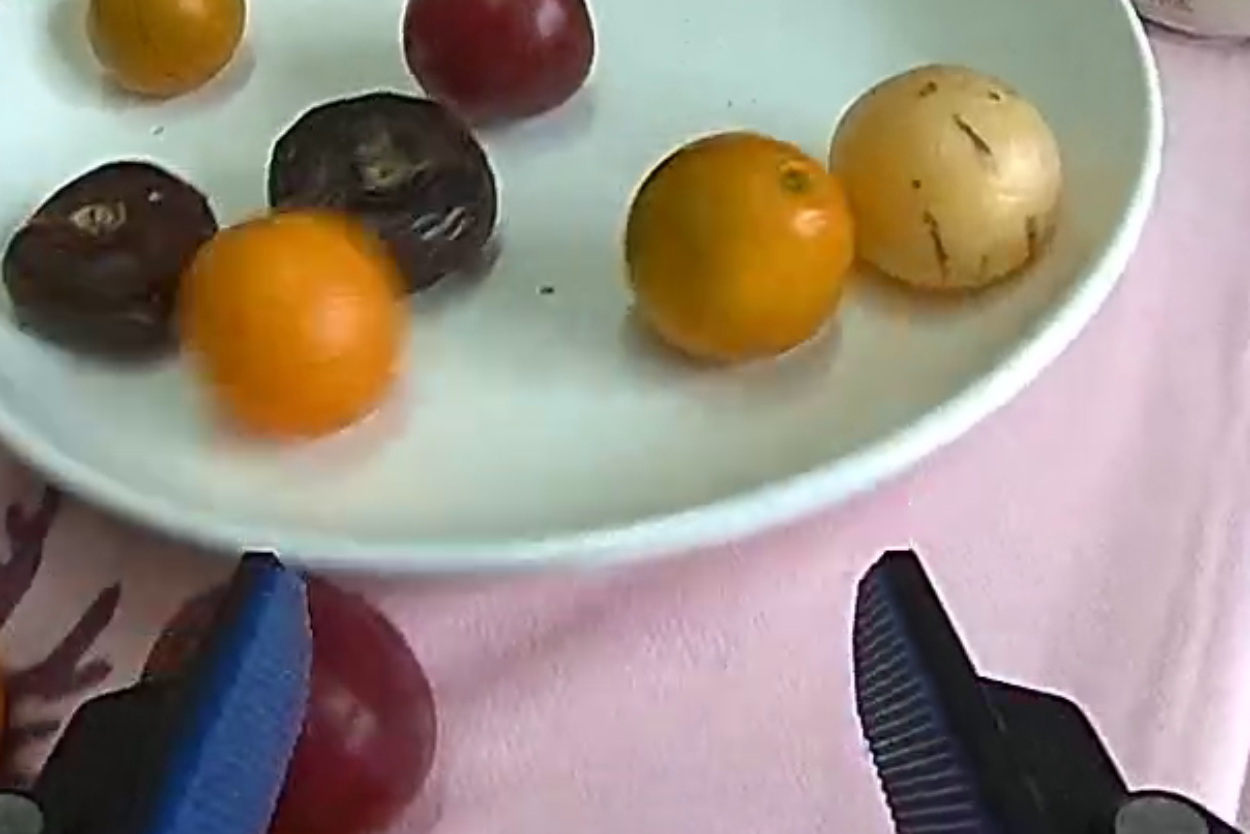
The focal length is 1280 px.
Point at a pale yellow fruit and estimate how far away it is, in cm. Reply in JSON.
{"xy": [950, 162], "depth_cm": 20.6}
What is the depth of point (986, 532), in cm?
19.7
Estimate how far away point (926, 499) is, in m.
0.203
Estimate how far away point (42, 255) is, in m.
0.219
